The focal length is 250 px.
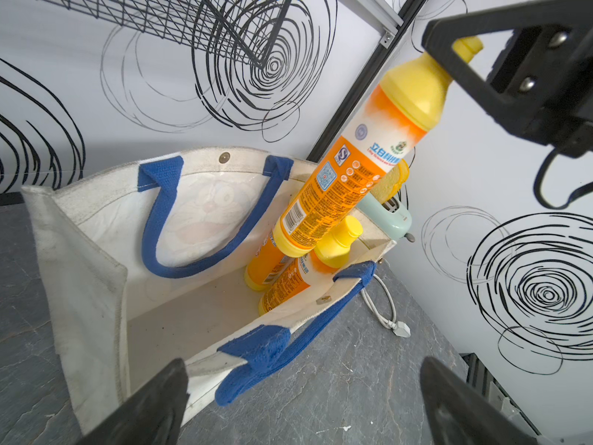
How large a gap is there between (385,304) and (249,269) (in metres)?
0.368

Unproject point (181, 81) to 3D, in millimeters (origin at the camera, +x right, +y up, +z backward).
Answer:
(-192, 221, -423)

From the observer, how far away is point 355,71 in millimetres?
682

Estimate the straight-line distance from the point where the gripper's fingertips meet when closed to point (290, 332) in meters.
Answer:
0.084

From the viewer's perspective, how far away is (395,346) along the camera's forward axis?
0.546 meters

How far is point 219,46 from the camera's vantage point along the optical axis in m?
0.419

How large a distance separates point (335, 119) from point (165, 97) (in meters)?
0.505

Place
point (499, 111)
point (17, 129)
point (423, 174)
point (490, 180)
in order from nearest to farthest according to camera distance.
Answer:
point (499, 111) < point (17, 129) < point (490, 180) < point (423, 174)

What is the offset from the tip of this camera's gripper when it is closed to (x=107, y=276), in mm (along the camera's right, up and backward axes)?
(-113, 22, -53)

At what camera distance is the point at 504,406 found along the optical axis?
1.950 ft

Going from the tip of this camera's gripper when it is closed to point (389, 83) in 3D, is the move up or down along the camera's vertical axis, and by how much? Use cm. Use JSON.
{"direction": "up", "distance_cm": 14.3}

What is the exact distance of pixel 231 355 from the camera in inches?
6.13

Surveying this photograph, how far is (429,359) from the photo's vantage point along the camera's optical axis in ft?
0.288

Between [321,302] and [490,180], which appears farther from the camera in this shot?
[490,180]

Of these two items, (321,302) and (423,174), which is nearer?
(321,302)

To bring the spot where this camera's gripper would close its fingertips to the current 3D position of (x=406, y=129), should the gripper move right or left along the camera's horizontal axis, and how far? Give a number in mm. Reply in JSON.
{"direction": "right", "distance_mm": 77}

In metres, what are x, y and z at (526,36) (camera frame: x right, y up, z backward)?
(0.148, 0.111, -0.157)

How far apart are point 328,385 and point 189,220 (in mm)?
336

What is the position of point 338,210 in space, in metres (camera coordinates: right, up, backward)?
(0.041, 0.011, -0.235)

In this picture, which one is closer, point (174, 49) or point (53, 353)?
point (53, 353)

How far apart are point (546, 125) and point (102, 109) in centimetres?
50.9

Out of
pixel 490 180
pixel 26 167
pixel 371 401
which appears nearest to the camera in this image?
pixel 26 167

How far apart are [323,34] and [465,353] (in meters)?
0.851

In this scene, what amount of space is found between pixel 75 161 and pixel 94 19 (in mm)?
202

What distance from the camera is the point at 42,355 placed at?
10.86 inches

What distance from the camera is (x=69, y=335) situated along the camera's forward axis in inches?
9.69

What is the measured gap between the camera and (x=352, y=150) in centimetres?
20.0
